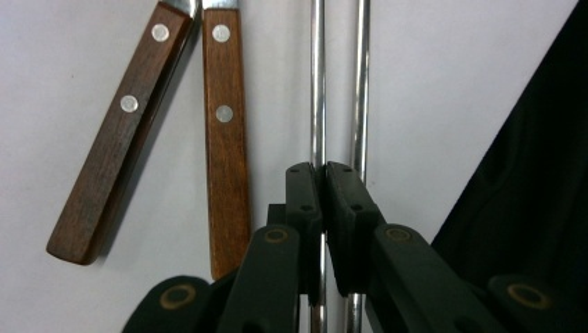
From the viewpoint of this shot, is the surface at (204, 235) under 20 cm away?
Yes.

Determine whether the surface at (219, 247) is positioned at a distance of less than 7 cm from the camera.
No.

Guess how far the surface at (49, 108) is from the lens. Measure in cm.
~11.2 cm.

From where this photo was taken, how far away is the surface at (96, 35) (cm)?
~11.2 cm.

